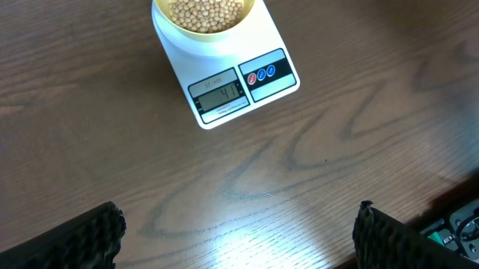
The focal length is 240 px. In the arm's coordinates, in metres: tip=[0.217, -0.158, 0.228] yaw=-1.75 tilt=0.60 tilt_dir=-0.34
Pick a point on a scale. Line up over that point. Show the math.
Scale: pixel (179, 67)
Spot straight below the gripper: (221, 183)
Error right in the picture ≈ -0.058 m
Error up in the picture ≈ 0.149 m
Picture right, in the arm's axes = (cos(yaw), sin(yaw)) = (cos(-1.75), sin(-1.75)) = (-0.178, -0.984)
Picture up, in the arm's axes = (-sin(yaw), cos(yaw)) = (0.984, -0.178)
Move = error right · picture right + error up · picture up = -0.058 · (-0.178, -0.984) + 0.149 · (0.984, -0.178) = (0.157, 0.031) m
New position = tip + move = (0.217, -0.158) + (0.157, 0.031) = (0.374, -0.127) m
Length of the move = √(0.157² + 0.031²) = 0.160 m
Lined up before the move (within 0.02 m)? 0.160 ≥ 0.02, so no
